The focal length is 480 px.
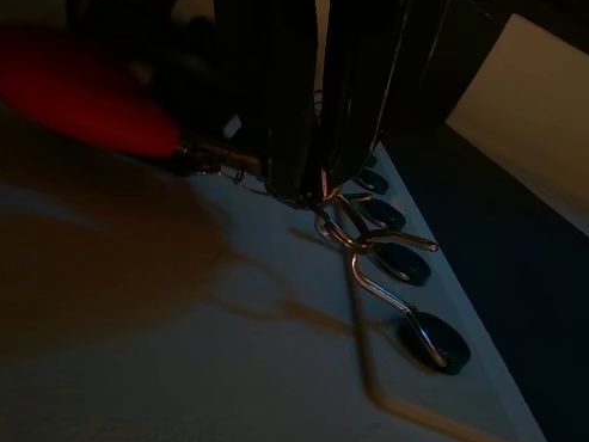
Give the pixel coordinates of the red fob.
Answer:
(77, 105)

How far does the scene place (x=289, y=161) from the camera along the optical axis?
0.086 m

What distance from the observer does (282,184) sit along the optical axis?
92 mm

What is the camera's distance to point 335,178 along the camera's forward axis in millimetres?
93

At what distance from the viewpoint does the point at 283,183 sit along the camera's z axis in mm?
92

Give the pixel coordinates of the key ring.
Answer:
[344,227]
